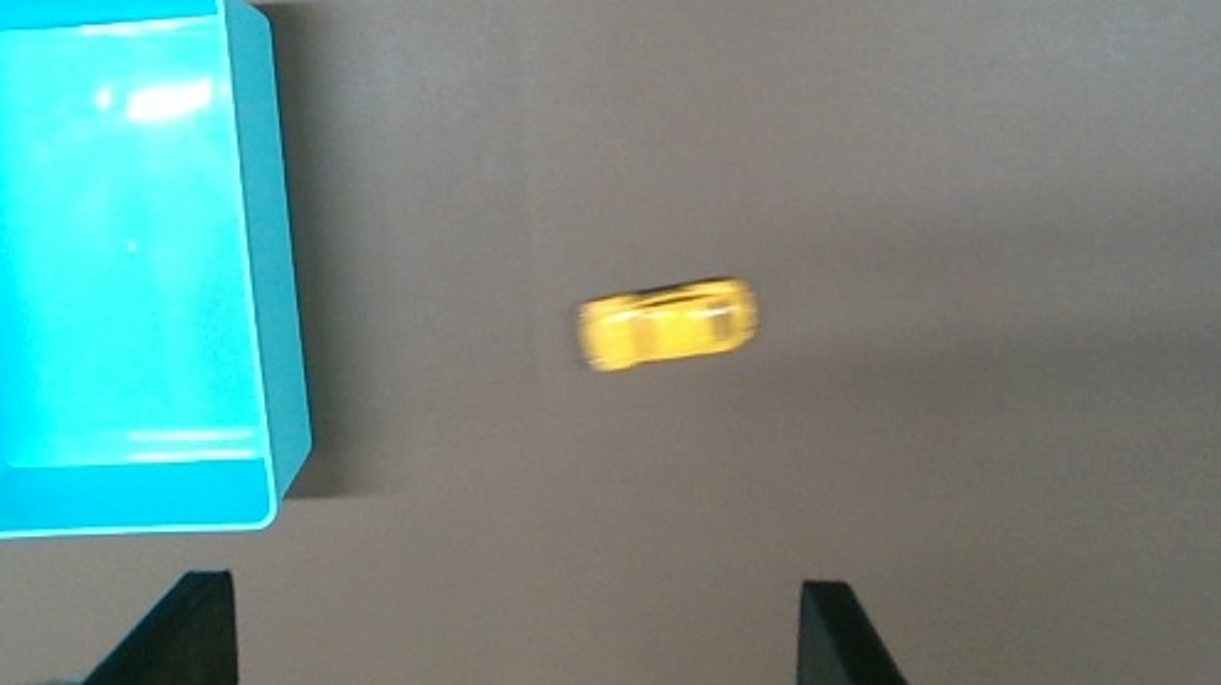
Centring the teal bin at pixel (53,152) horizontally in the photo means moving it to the right.
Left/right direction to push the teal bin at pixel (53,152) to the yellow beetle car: right.
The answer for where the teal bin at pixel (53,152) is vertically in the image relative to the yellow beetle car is up.
